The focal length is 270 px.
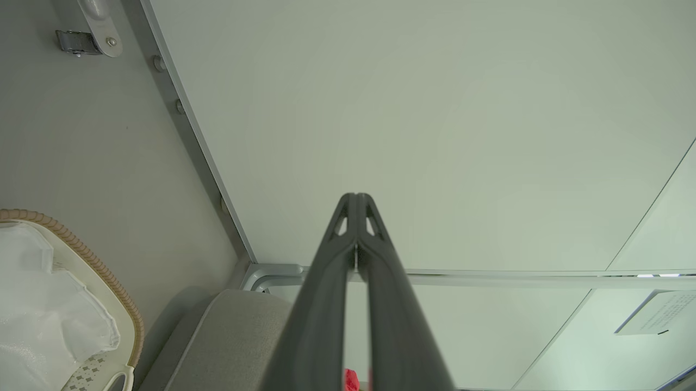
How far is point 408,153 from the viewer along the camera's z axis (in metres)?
0.622

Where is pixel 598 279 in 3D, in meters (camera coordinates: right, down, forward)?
(0.818, 0.311, 0.828)

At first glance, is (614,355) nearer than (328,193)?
No

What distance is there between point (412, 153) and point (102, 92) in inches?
25.13

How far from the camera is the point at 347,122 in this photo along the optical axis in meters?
0.591

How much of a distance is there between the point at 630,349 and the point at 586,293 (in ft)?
1.999

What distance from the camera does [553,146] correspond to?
578 mm

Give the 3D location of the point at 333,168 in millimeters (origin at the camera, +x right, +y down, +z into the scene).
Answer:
(-40, -44, 665)

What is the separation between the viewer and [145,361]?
54.3 cm

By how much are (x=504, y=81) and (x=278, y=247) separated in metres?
0.755

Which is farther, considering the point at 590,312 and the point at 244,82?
the point at 590,312

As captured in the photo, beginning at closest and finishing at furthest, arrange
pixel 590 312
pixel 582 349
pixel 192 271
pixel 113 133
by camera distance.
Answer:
pixel 113 133 → pixel 192 271 → pixel 590 312 → pixel 582 349

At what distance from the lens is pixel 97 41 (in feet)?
1.305

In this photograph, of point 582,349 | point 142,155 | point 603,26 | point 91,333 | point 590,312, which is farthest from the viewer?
point 582,349

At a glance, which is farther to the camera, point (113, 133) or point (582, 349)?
point (582, 349)

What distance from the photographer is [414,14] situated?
0.461m

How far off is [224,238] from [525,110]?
0.900 m

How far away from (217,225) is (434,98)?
720mm

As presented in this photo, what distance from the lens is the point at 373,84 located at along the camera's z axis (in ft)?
1.768

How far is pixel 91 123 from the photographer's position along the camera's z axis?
453mm

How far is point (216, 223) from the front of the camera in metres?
0.815

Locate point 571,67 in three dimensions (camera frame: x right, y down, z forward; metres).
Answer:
(0.418, -0.223, 0.478)

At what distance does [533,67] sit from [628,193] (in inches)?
18.12
